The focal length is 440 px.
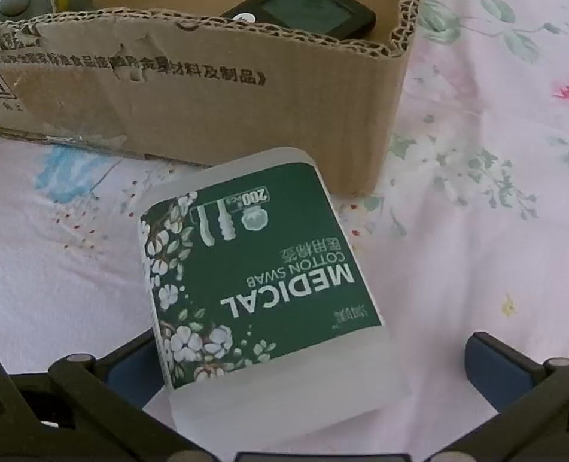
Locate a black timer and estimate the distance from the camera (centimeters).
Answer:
(303, 9), 18.2 centimeters

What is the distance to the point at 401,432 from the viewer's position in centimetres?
13.5

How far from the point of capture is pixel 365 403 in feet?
0.341

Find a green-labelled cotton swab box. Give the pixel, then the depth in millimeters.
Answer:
(265,279), 116 millimeters

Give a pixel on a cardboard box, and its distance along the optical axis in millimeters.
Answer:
[158,84], 131 millimeters

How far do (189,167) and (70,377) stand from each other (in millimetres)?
113

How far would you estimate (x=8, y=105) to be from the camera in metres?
0.167

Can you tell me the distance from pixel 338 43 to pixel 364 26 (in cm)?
8.9

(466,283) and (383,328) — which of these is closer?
(383,328)

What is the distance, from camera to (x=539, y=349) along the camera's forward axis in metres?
0.141

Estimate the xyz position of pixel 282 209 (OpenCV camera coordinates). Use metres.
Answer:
(-0.001, -0.006, 0.126)

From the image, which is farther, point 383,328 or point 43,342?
point 43,342

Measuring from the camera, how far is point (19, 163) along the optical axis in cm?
19.0

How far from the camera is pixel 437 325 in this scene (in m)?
0.149

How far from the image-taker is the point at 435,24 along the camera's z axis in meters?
0.211

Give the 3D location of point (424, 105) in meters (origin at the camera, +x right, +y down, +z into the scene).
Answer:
(0.062, -0.057, 0.188)

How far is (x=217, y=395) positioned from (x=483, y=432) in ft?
0.197

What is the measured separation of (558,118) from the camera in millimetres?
184

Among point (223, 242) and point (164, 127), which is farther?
point (164, 127)

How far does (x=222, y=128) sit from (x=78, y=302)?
8.8cm
